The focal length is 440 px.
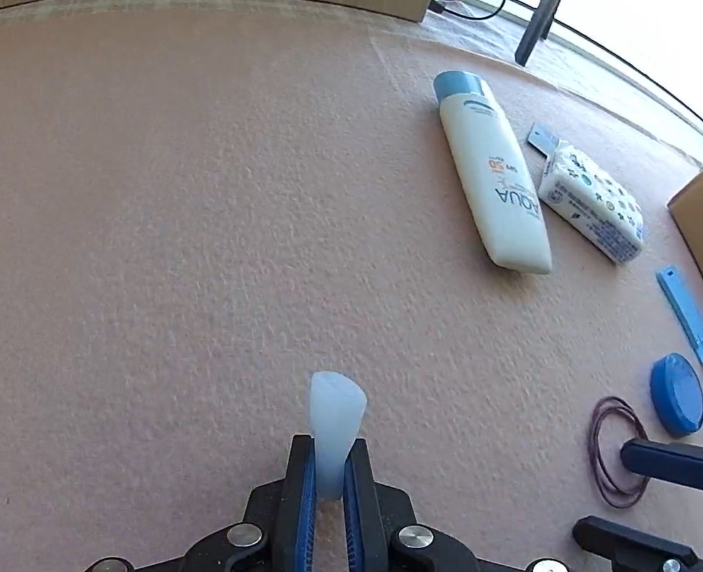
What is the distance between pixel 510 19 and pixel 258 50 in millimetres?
428

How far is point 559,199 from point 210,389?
219 mm

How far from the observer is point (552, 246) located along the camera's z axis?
0.229 metres

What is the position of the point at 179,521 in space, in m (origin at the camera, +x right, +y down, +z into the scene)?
(-0.049, 0.067, 0.105)

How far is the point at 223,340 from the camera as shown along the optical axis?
14.0 cm

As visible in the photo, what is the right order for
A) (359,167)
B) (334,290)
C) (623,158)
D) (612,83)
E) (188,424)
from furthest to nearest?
(612,83), (623,158), (359,167), (334,290), (188,424)

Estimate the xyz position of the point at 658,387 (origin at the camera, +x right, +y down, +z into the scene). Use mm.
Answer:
(174, 51, 197)

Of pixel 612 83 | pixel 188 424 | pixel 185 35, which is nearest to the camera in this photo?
pixel 188 424

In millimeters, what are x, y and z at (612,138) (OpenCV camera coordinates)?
(267, -157, 376)

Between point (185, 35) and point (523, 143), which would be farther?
point (523, 143)

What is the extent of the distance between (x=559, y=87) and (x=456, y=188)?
0.279 metres

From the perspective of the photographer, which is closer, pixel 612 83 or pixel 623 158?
pixel 623 158

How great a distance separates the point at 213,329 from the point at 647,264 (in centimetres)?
29.5

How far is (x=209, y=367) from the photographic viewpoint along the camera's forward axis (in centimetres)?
13.4

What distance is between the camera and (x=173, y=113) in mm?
191

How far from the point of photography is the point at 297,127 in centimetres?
21.1

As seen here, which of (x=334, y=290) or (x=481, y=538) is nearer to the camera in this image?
(x=481, y=538)

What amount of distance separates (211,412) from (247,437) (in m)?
0.014

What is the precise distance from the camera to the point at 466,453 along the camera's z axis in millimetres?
147

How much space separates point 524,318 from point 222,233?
5.37 inches

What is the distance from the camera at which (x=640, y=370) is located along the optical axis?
0.675 feet

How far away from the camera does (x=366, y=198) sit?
0.197m

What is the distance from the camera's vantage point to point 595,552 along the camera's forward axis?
0.434ft
